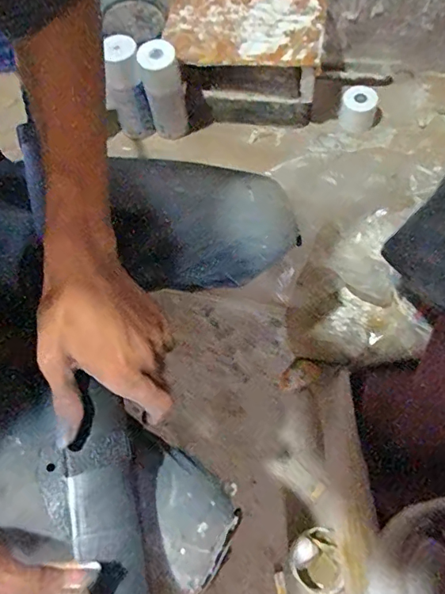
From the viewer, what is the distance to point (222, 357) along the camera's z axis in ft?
2.275

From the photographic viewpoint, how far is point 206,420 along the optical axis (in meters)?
0.654

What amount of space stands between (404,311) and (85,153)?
51.2cm

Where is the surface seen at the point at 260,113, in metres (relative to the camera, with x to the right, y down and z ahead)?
(0.071, -0.347, 0.883)

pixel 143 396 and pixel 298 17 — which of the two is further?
pixel 298 17

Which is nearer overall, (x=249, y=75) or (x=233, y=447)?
(x=233, y=447)

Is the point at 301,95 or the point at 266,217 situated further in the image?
the point at 301,95

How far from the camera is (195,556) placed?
12.76 inches

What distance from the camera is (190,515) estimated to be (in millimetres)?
332

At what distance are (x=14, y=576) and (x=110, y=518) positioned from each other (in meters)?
0.071

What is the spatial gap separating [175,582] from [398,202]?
64.9cm

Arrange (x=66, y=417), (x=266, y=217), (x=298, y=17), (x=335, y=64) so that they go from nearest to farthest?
(x=66, y=417), (x=266, y=217), (x=298, y=17), (x=335, y=64)

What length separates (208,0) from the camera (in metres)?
0.835

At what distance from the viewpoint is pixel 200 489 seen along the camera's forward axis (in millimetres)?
351

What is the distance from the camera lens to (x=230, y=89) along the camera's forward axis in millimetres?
832

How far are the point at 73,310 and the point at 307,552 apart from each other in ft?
1.315

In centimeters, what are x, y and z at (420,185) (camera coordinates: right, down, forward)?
(32.0, -18.0, 74.9)

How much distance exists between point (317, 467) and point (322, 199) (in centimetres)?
41.4

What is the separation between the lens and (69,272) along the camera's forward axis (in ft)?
1.077

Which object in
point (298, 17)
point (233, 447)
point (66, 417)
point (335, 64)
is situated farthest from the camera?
point (335, 64)

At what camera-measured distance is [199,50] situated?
2.602ft

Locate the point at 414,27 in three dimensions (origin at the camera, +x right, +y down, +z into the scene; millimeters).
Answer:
(351, -492, 849)

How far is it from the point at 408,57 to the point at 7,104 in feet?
2.728
